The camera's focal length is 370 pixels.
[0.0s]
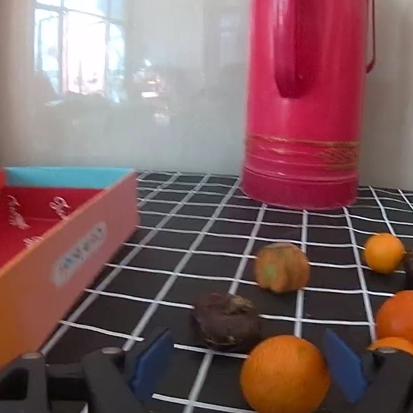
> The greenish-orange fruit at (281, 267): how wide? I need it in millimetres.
The greenish-orange fruit at (281, 267) measures 37 millimetres across.
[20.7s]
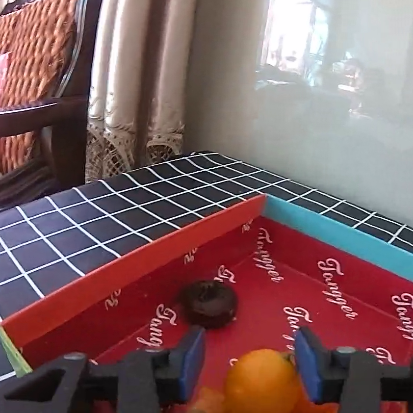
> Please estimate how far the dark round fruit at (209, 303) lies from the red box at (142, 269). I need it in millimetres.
The dark round fruit at (209, 303) and the red box at (142, 269) sit about 50 millimetres from each other.
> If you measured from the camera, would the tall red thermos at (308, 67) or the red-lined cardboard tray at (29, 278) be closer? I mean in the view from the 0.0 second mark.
Checking the tall red thermos at (308, 67) against the red-lined cardboard tray at (29, 278), the one with less depth is the red-lined cardboard tray.
